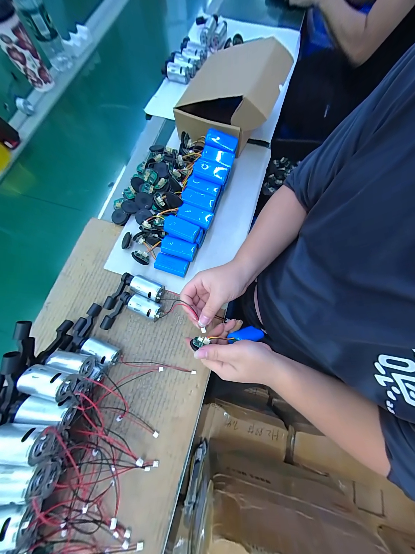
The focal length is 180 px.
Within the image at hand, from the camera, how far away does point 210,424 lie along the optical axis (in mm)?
541

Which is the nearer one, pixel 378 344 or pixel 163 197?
pixel 378 344

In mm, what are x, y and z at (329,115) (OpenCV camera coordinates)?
(502, -664, 745)

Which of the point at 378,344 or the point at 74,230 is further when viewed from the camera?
the point at 74,230

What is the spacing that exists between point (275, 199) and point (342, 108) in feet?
2.37

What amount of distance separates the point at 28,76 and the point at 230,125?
1.997ft

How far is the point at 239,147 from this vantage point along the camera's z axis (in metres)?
0.44

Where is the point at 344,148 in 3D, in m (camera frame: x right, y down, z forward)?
(0.173, -0.162, 0.227)

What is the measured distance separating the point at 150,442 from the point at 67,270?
1.204 feet

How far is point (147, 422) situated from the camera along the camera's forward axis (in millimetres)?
313

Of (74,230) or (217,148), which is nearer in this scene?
(217,148)

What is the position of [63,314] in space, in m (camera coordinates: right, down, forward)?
(-0.288, 0.076, 0.362)

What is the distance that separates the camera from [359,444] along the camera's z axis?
249 mm

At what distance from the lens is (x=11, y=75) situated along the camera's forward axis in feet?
1.87

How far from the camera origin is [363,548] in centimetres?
31.1

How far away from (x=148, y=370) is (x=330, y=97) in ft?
3.74

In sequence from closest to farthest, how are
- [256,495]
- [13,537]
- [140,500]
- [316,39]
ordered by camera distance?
[13,537], [140,500], [256,495], [316,39]

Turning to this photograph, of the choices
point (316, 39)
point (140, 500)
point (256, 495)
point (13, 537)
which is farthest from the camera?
point (316, 39)

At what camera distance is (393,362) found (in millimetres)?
185

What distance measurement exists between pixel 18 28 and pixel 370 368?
990 mm

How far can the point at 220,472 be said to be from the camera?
385 mm

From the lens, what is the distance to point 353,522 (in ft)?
1.17

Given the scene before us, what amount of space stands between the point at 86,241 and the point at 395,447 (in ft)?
2.00
